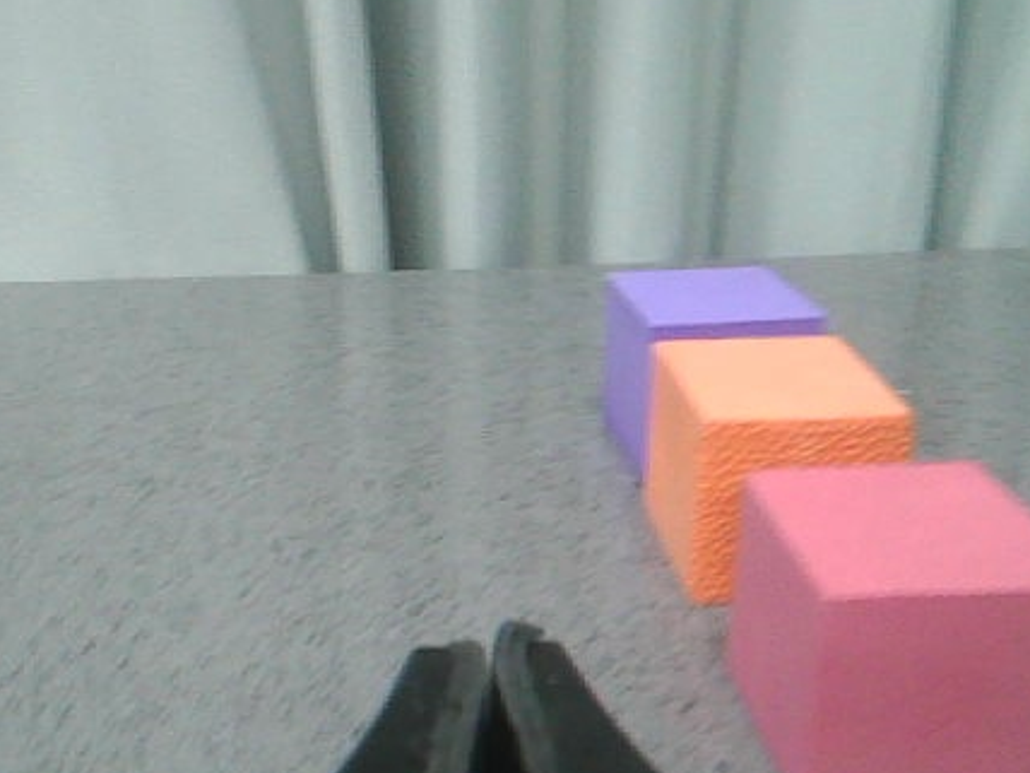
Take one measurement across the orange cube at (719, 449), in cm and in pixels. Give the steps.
True span ~ 7.9 cm
Endpoints: (647, 506), (850, 347)
Span in the image = sqrt((850 - 647)**2 + (506 - 347)**2) = 258 px
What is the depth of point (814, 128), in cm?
65.7
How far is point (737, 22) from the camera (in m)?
0.656
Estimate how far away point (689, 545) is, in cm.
34.2
